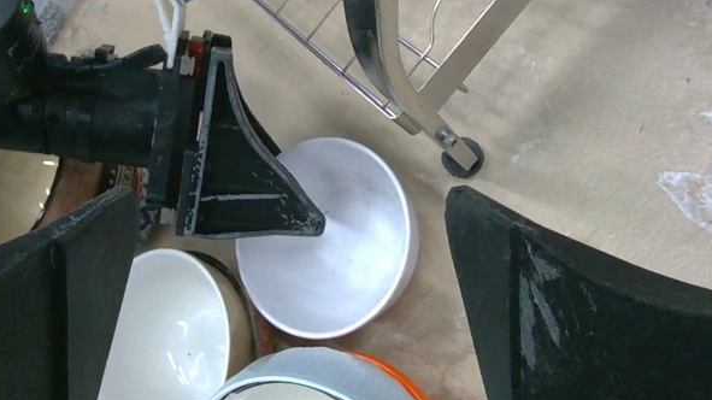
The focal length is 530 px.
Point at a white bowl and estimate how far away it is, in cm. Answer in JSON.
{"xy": [324, 281], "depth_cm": 31.5}
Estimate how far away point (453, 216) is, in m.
0.145
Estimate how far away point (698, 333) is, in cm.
5.6
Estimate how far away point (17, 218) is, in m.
0.392
